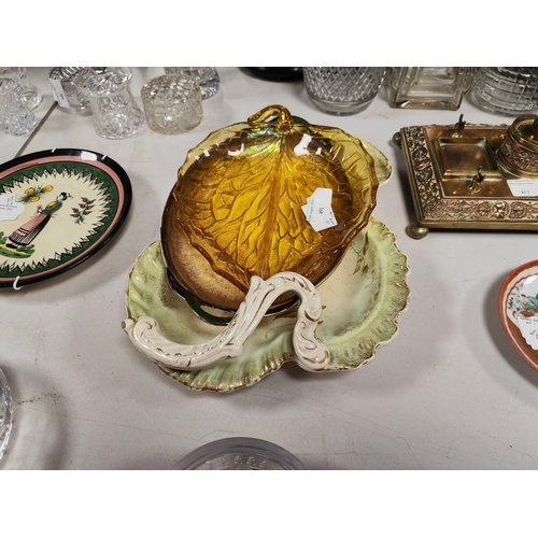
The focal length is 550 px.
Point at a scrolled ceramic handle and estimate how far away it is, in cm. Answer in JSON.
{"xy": [239, 328], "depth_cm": 41.3}
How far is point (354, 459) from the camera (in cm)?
47.3
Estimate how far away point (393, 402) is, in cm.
49.7
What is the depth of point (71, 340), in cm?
53.4
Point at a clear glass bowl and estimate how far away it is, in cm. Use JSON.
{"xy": [240, 456], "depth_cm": 44.6}
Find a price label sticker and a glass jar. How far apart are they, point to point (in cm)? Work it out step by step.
Price label sticker: pixel (320, 210), depth ≈ 52.4 cm
Glass jar: pixel (342, 88), depth ≈ 74.3 cm
Gap in the image plane ≈ 19.3 cm
Depth gap = 74.3 − 52.4 = 21.9 cm
Distance = √(gap in the image plane² + depth gap²) = √(19.3² + 21.9²) = 29.2 cm
